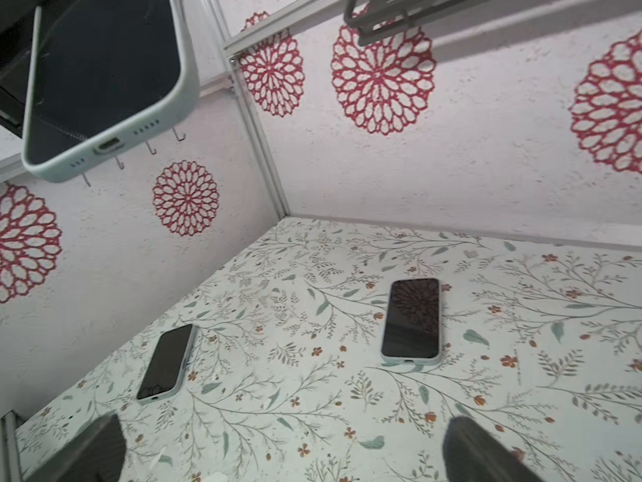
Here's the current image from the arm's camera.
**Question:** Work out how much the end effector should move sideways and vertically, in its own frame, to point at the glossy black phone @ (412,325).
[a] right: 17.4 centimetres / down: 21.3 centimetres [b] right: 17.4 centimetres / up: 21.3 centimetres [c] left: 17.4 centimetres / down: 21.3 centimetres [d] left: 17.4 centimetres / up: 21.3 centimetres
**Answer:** a

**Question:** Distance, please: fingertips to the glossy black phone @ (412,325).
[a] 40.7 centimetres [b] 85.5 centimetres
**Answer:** a

